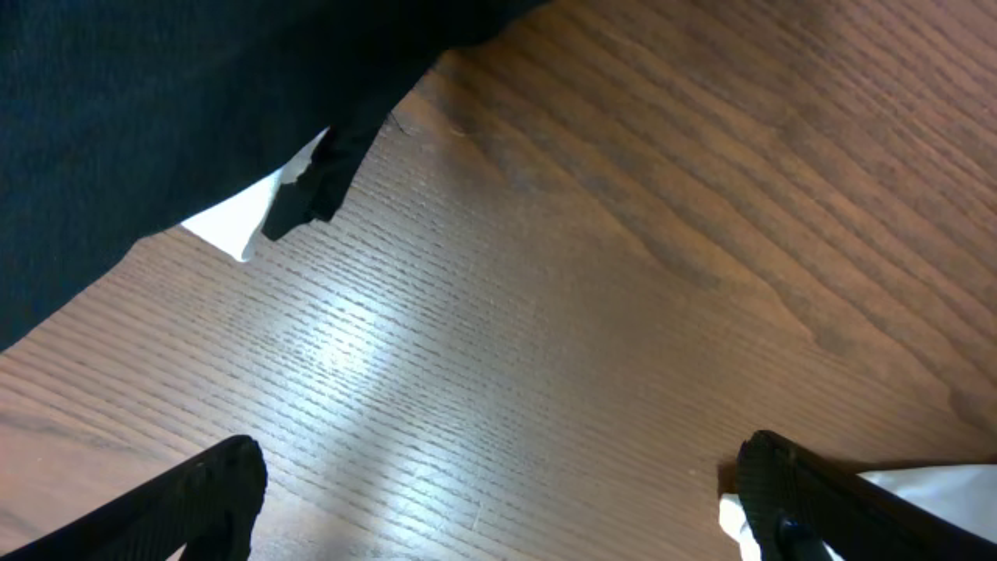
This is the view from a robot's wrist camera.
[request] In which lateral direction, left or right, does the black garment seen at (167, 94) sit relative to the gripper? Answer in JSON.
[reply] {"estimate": "left"}
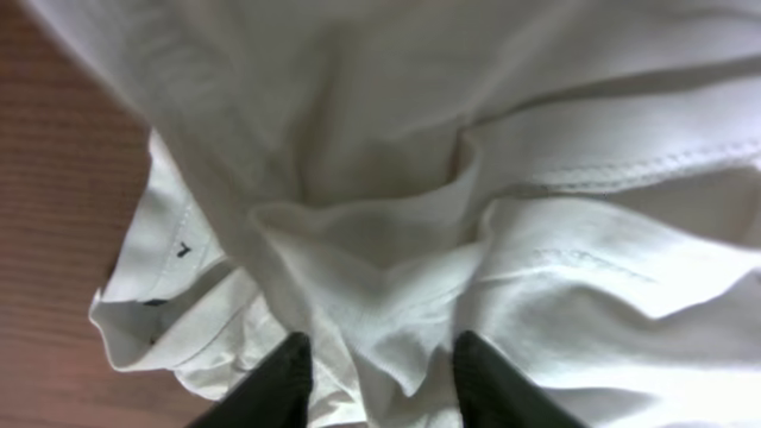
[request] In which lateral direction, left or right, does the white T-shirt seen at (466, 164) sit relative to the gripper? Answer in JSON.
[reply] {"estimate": "right"}
